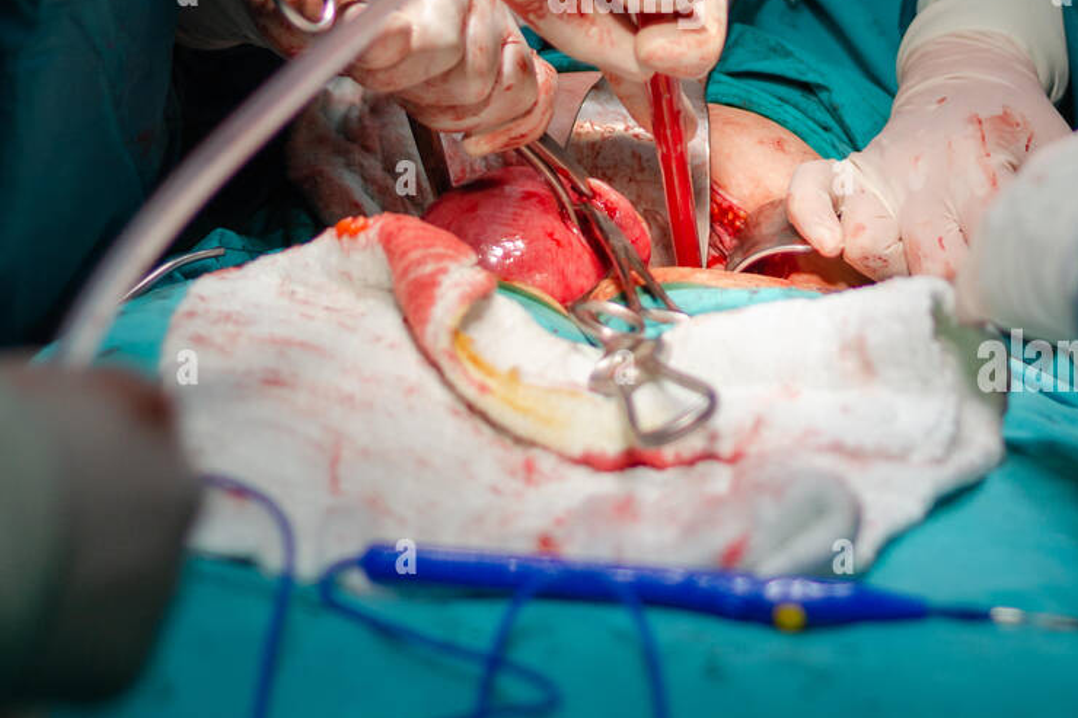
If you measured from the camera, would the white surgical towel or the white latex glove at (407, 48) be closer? white surgical towel
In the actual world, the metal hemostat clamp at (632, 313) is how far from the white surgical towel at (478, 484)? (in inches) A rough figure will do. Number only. 4
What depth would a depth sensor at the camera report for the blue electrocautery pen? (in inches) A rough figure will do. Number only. 23
